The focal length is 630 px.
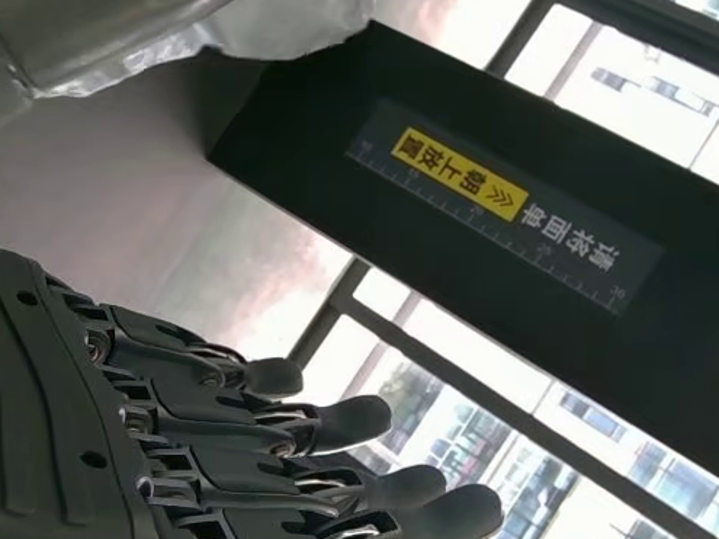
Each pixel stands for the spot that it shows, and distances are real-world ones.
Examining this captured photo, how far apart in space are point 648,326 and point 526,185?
10.9 centimetres

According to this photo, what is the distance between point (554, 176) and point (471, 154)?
5.3 cm

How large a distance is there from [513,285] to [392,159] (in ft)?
0.372

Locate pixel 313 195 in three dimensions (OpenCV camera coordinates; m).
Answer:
(-0.031, -0.049, 0.420)

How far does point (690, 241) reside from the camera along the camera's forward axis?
0.355 m

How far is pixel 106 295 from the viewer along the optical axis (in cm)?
44.0

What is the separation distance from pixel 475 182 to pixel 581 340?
4.56 inches

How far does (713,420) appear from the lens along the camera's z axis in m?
0.334

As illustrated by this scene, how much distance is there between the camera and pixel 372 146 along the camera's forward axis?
41.6 centimetres

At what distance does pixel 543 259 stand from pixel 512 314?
3.8 centimetres

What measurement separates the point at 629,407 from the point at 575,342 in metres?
0.046

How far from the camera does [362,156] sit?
1.366 feet

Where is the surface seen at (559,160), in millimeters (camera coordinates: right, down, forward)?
(123, -67, 383)

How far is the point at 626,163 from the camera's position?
0.373 m

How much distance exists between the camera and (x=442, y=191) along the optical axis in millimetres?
398

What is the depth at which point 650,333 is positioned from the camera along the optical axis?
1.151 ft

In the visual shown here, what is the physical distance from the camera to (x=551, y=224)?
1.236 feet

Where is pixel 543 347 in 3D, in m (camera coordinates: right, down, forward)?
(0.107, 0.046, 0.363)
